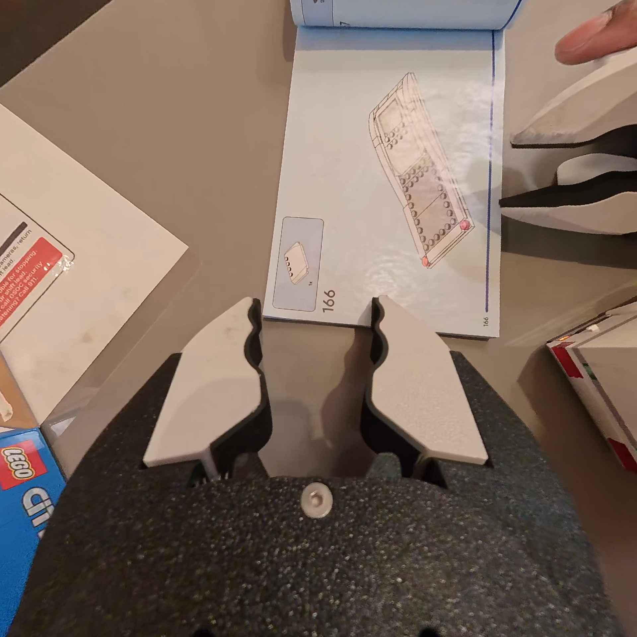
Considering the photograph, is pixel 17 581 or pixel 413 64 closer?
pixel 17 581

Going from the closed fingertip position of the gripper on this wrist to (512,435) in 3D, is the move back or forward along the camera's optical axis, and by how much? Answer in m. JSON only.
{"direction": "back", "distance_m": 0.079}

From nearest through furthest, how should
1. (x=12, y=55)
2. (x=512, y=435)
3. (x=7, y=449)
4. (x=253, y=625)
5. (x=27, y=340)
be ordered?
(x=253, y=625)
(x=512, y=435)
(x=7, y=449)
(x=27, y=340)
(x=12, y=55)

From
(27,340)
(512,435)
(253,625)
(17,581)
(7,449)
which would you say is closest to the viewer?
(253,625)

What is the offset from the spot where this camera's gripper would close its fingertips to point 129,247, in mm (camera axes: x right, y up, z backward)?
(-114, 33, -18)

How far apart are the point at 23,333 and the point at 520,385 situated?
11.20 inches

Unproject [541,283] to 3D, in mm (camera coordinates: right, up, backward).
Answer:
(124, 19, -149)

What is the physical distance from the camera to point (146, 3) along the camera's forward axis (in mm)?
182

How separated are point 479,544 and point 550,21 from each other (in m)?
0.280

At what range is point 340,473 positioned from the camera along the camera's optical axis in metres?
0.142

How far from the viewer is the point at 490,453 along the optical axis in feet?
0.200

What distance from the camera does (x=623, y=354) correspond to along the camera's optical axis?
104 mm

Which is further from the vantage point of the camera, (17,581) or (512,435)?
(17,581)

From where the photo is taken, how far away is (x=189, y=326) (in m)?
0.155

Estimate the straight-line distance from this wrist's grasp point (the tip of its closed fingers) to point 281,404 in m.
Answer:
0.061

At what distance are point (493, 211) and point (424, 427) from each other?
0.141 meters

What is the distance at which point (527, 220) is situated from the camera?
13.5 centimetres

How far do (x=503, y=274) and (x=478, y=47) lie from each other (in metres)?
0.140

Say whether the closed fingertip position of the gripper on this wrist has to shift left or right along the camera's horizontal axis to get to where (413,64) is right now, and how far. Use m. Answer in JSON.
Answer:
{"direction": "right", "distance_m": 0.059}

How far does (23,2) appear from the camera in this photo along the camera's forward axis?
18.6 centimetres

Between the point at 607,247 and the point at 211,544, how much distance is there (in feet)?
0.726

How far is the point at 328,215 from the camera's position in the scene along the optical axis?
15.5 centimetres

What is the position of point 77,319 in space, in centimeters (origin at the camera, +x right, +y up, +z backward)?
(-14.2, -0.1, -15.8)

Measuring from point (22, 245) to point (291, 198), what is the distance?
0.552 ft

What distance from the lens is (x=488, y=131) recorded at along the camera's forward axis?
15.5cm

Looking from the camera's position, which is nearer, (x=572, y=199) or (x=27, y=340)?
(x=572, y=199)

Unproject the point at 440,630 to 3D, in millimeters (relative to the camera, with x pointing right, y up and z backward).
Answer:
(17, -43, -36)
